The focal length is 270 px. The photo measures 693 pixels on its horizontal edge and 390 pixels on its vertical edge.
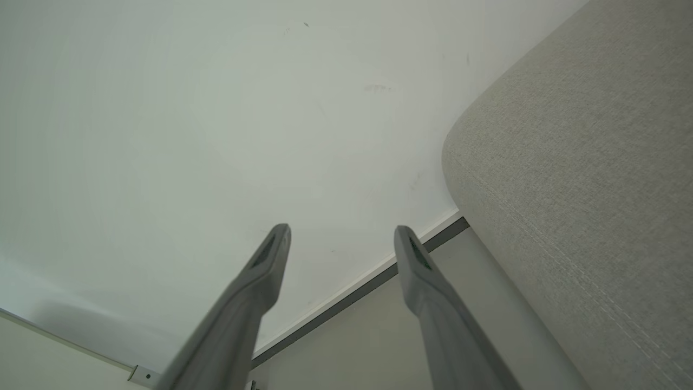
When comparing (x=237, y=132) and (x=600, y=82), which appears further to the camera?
(x=237, y=132)

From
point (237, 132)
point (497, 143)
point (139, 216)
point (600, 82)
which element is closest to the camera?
point (600, 82)

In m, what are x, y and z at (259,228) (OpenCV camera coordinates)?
(-0.216, 0.032, 0.682)

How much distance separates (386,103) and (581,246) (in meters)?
0.431

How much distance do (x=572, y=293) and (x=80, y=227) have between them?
3.204 ft

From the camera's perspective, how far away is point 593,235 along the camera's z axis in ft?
0.594

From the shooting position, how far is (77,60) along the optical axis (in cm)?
45.9

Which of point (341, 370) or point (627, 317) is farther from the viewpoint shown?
point (341, 370)

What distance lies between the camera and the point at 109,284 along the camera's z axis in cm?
77.7

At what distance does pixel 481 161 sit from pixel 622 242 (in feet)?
0.576

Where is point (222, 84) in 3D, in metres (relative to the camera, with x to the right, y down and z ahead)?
(-0.229, -0.251, 0.497)

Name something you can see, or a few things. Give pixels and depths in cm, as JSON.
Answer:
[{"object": "seat", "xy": [584, 179], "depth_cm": 19.9}]

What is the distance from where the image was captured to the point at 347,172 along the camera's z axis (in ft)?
1.993

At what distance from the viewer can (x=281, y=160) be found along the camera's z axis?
58.5 cm

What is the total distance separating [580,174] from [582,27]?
21.7cm

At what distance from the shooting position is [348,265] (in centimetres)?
77.0

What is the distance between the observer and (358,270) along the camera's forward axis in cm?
78.1

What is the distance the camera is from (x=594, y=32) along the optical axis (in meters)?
0.258
